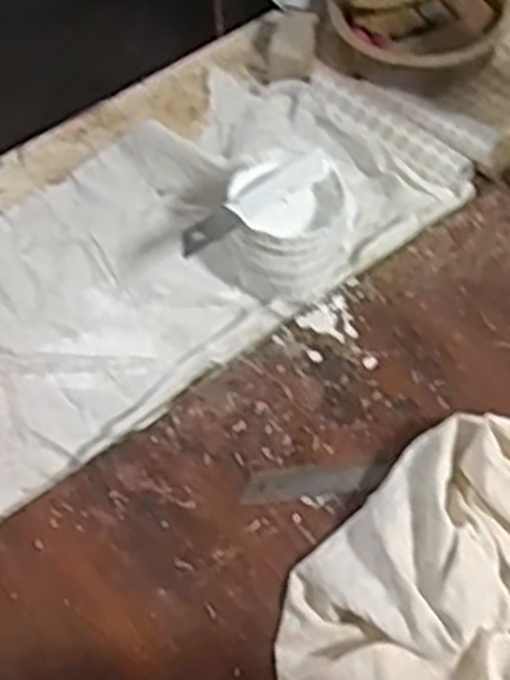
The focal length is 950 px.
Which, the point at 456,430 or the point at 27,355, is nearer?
the point at 456,430

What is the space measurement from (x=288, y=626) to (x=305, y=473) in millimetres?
82

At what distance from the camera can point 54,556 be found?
1.634 feet

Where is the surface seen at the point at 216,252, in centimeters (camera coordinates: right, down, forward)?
(-2.4, -5.4, 58.4)

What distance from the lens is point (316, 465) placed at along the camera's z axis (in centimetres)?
51.6

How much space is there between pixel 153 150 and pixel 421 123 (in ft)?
0.585

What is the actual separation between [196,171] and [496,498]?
0.302 meters

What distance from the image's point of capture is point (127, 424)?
1.774 feet

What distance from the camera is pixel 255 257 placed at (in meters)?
0.540

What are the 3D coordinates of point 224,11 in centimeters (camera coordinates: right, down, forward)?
(-2.3, -24.8, 71.4)

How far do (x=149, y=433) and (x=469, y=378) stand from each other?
0.183 meters

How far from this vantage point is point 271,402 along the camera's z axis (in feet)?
1.752

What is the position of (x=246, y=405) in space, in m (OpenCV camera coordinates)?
(-0.004, 0.036, 0.534)

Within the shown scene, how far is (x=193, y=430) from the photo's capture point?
52.9cm

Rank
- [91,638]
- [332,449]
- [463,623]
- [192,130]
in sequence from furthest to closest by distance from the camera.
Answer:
1. [192,130]
2. [332,449]
3. [91,638]
4. [463,623]

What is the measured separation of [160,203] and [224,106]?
0.301 ft

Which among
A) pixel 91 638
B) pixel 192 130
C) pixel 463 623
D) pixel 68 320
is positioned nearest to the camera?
pixel 463 623

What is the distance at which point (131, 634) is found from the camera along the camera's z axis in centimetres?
47.2

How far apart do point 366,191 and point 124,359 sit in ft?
0.645

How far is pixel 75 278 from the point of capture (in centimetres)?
59.4

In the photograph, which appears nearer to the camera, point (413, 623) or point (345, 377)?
point (413, 623)

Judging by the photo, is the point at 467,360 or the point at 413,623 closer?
the point at 413,623

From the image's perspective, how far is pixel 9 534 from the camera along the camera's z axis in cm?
50.7
